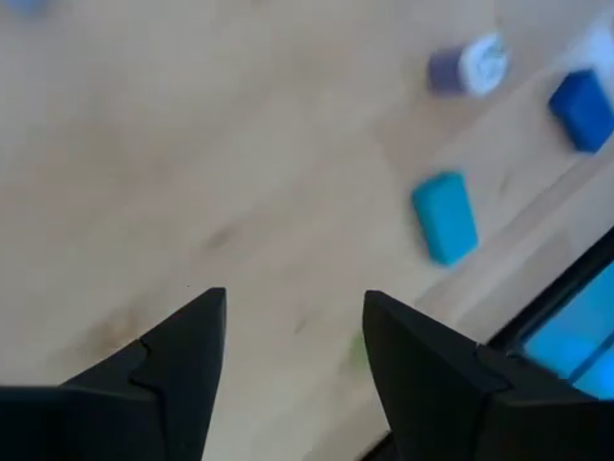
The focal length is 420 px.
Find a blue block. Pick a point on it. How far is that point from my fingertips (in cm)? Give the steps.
Where the fingertips would meet: at (292, 307), depth ~ 11.0 cm
Blue block: at (581, 108), depth ~ 32.2 cm
Ahead = object depth - fingertip depth = 32.2 - 11.0 = 21.2 cm
Right of the fingertips ~ 24.7 cm
Down from the fingertips ~ -11.8 cm
Total distance = sqrt(ahead**2 + right**2 + down**2) = sqrt(21.2**2 + 24.7**2 + (-11.8)**2) = 34.6 cm
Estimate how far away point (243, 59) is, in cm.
23.1
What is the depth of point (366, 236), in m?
0.290
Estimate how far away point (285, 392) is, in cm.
29.7
